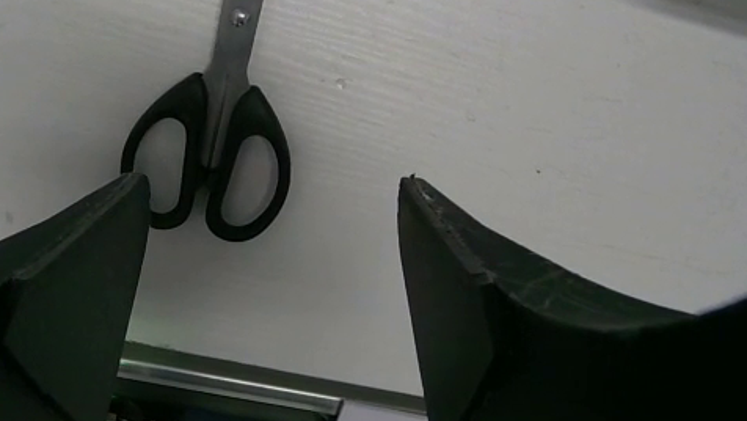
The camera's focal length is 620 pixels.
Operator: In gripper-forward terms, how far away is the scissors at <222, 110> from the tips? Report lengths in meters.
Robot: 0.067 m
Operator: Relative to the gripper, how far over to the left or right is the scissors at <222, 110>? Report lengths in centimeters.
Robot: 2.1 cm left
